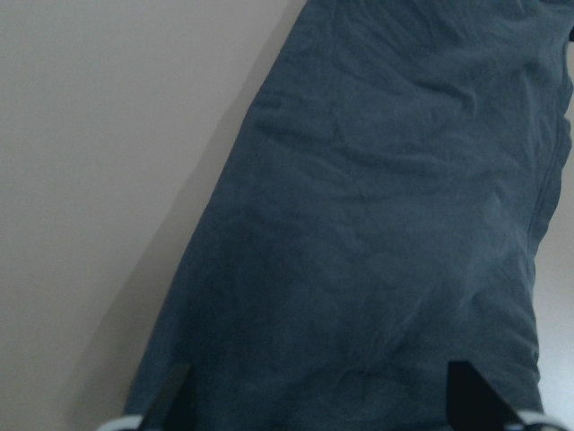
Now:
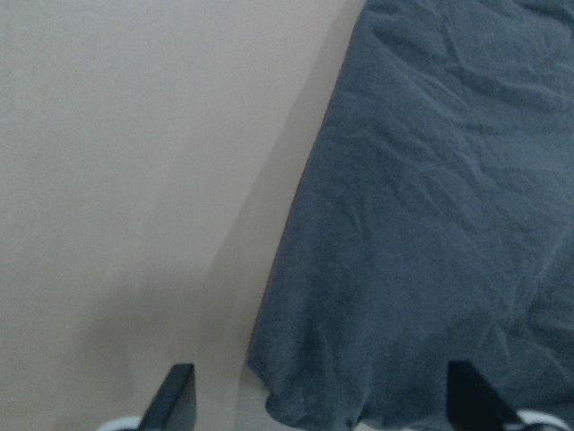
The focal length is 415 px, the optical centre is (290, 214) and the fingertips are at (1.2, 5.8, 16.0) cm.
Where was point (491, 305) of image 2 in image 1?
[346, 356]
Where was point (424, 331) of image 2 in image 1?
[284, 383]
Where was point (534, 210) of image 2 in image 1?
[403, 269]
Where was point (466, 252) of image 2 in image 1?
[328, 312]
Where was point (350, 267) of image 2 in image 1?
[216, 331]
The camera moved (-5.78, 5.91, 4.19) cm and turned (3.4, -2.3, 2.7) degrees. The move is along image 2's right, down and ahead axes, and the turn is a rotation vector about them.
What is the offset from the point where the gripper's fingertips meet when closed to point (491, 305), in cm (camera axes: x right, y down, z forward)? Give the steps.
In image 1: (346, 356)
Lens distortion: small
Corrected for the turn = (346, 356) rotated by (-3.4, 2.3, -2.7) degrees = (372, 382)
Parallax in x = 372 - 491 = -119 px
Pixels from centre = 372 - 290 = 82 px
Depth = (focal length * move right - pixels from centre * move ahead) / parallax = (415 * (-5.78) - 82 * 4.19) / (-119) = (-2398.7 - 343.58) / (-119) = -2742.28 / (-119) = 23.0 cm
Right of the camera = (x - centre x) * depth / focal length = (491 - 290) * 23.0 / 415 = 11.1 cm
Down from the camera = (y - centre y) * depth / focal length = (305 - 214) * 23.0 / 415 = 5.0 cm
From the fingertips = (right, down, depth) - fingertips = (11.1, 5.0, 23.0) - (1.2, 5.8, 16.0) = (9.9, -0.8, 7.0) cm
Would the fingertips close on that exact spot? no
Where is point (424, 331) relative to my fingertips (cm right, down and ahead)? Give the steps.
In image 1: (284, 383)
Lens distortion: small
Corrected for the turn = (284, 383) rotated by (-3.4, 2.3, -2.7) degrees = (310, 412)
Parallax in x = 310 - 424 = -114 px
Pixels from centre = 310 - 290 = 20 px
Depth = (focal length * move right - pixels from centre * move ahead) / parallax = (415 * (-5.78) - 20 * 4.19) / (-114) = (-2398.7 - 83.8) / (-114) = -2482.5 / (-114) = 21.8 cm
Right of the camera = (x - centre x) * depth / focal length = (424 - 290) * 21.8 / 415 = 7.0 cm
Down from the camera = (y - centre y) * depth / focal length = (331 - 214) * 21.8 / 415 = 6.1 cm
From the fingertips = (right, down, depth) - fingertips = (7.0, 6.1, 21.8) - (1.2, 5.8, 16.0) = (5.8, 0.3, 5.8) cm
Would the fingertips close on that exact spot? no
